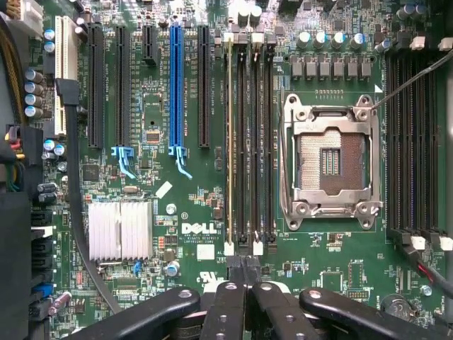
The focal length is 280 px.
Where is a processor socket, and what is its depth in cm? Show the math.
Position in the image: (329, 164)
Edges: (330, 106), (331, 218)
Apparent size = √((331 − 330)² + (218 − 106)²) = 112 px
Real size ≈ 8.4 cm
Distance from the camera = focal length × real size / apparent size = 280 × 8.4 / 112 = 21.0 cm
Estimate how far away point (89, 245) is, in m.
0.208
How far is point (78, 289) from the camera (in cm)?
21.3
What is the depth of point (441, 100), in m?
0.215
